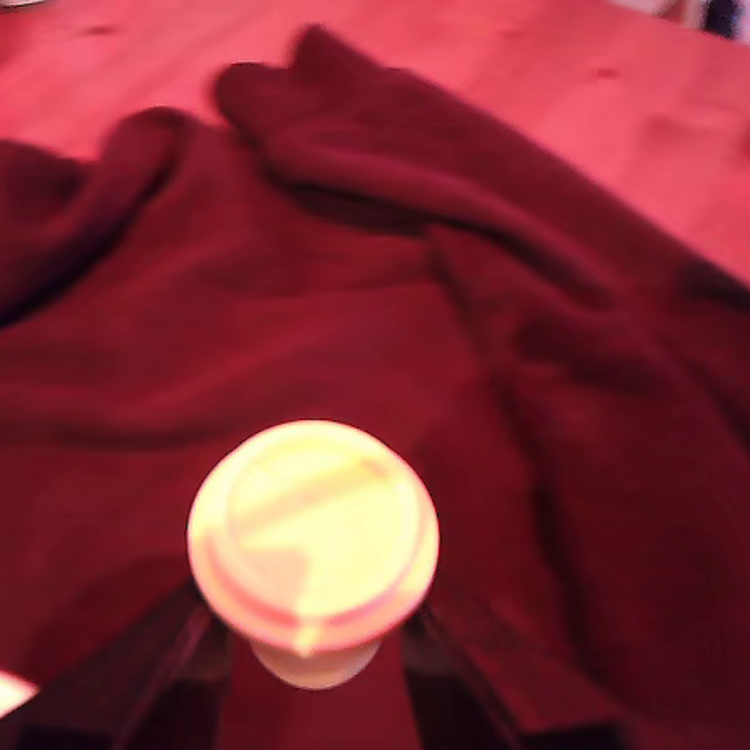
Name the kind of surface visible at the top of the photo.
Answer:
A wooden surface
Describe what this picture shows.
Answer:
Under reddish light, a pale, round-topped object sits between dark gripper jaws above a rumpled dark red cloth on a wooden surface.
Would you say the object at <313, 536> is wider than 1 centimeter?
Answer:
Yes.
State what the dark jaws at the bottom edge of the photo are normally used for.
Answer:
Gripping and holding objects
